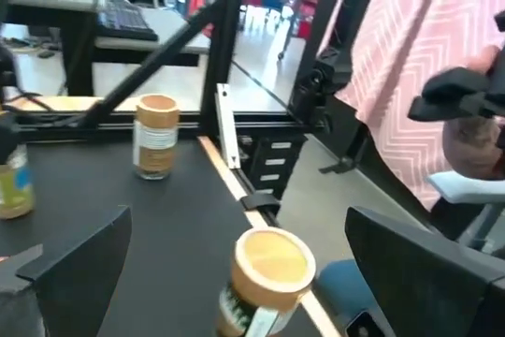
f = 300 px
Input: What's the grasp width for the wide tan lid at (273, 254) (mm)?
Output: 58
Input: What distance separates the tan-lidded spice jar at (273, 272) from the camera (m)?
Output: 0.208
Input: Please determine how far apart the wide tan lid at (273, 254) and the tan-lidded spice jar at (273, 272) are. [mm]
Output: 17
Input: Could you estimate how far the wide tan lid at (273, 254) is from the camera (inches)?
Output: 8.8
